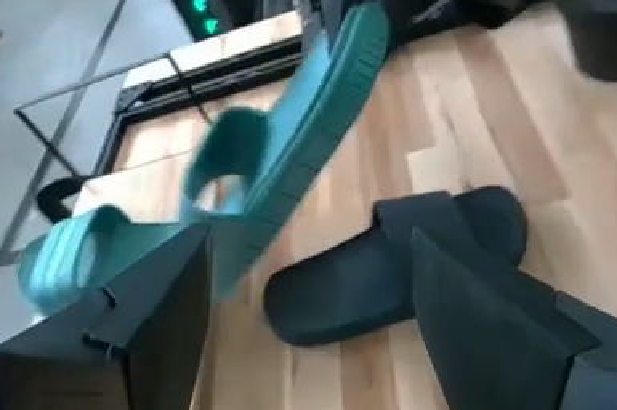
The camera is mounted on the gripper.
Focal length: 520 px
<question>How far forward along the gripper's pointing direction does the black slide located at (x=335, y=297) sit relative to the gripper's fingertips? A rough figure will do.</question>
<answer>289mm</answer>
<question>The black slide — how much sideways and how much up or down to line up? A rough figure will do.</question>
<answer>44mm to the right, 212mm down</answer>
